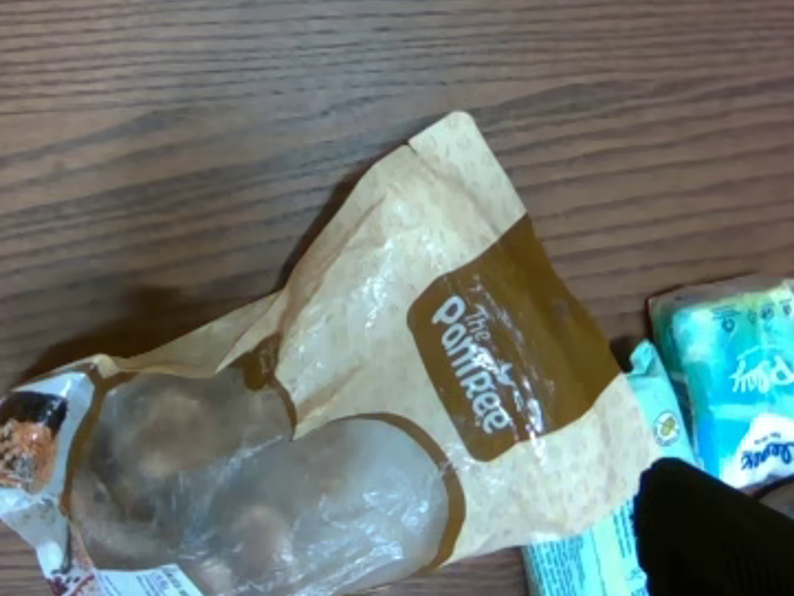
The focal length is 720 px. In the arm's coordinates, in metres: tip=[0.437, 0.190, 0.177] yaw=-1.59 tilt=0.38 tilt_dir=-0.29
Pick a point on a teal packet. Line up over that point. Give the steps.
Teal packet: pixel (588, 577)
Spot straight below the gripper: (247, 289)
Error right in the picture ≈ 0.128 m
Error up in the picture ≈ -0.108 m
Picture right, in the arm's axes = (cos(yaw), sin(yaw)) = (cos(-1.59), sin(-1.59)) = (-0.019, -1.000)
Picture up, in the arm's axes = (-sin(yaw), cos(yaw)) = (1.000, -0.019)
Move = error right * picture right + error up * picture up = 0.128 * (-0.019, -1.000) + (-0.108) * (1.000, -0.019) = (-0.110, -0.126) m
Goal = tip + move = (0.437, 0.190) + (-0.110, -0.126) = (0.327, 0.064) m
Length of the move = sqrt((-0.110)^2 + (-0.126)^2) = 0.167 m
Lined up before the move (within 0.02 m)? 0.167 >= 0.02, so no
